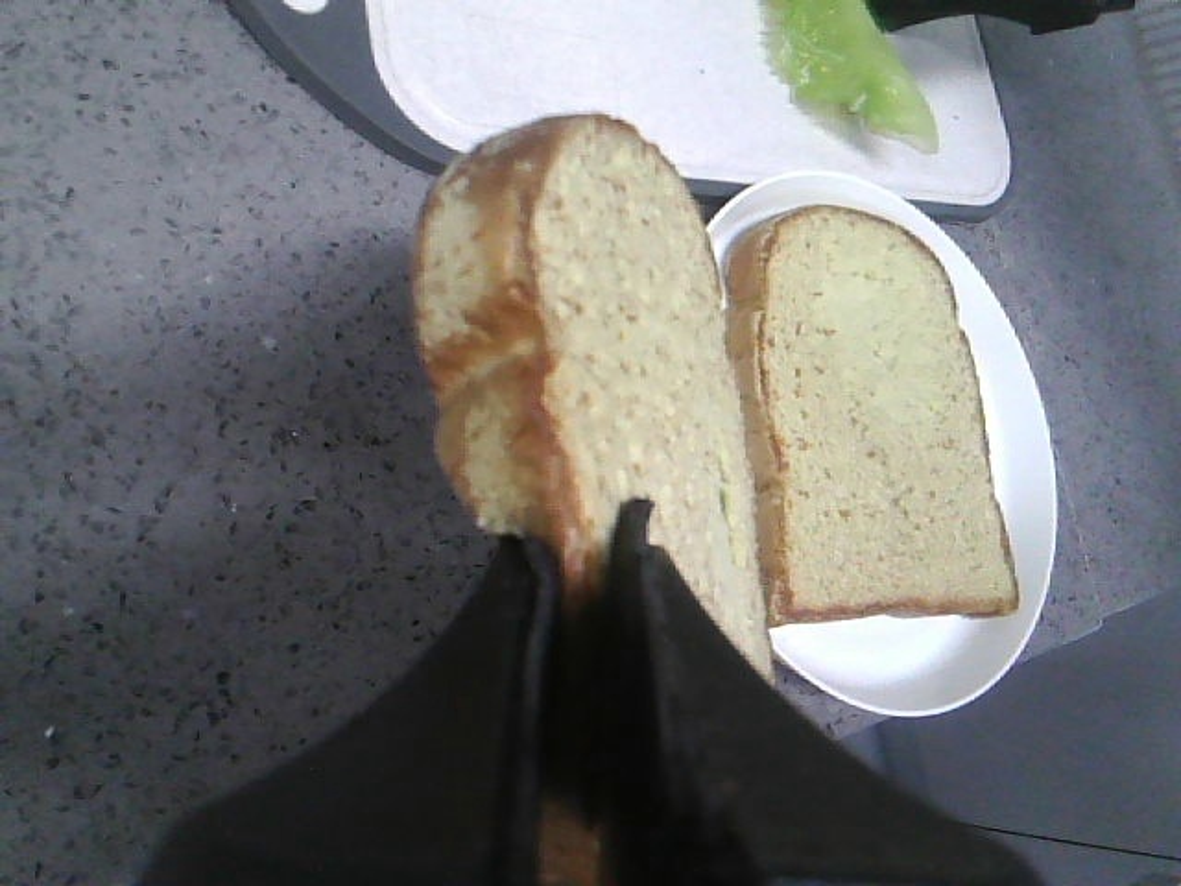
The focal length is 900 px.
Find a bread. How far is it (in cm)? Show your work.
Location: (868, 443)
Edge pixels: (833, 208), (894, 613)
Size in pixels = √((894 - 833)² + (613 - 208)²) = 410 px
Actual size ≈ 13.8 cm
Depth = focal length × actual size / size in pixels = 900 × 13.8 / 410 = 30.3 cm
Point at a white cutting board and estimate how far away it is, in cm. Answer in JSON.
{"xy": [469, 69], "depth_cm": 27.2}
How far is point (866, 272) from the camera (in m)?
0.318
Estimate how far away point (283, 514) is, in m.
0.215
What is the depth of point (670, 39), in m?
0.324
